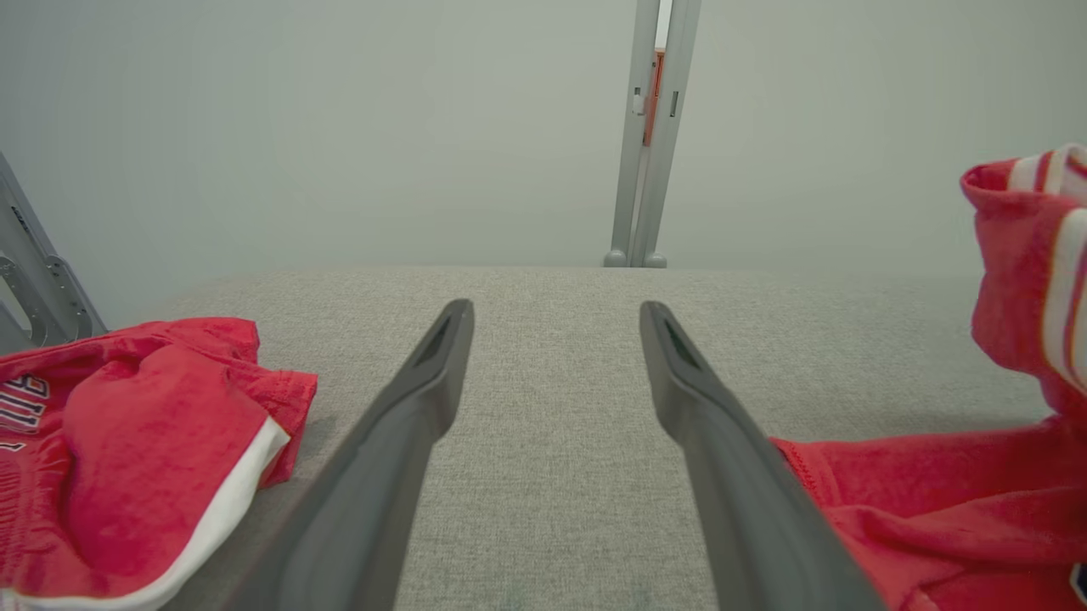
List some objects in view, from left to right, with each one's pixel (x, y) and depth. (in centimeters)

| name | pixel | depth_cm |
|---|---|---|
| red garment | [128, 456] | 14.4 |
| grey metal frame | [643, 45] | 57.5 |
| grey metal frame | [680, 42] | 56.6 |

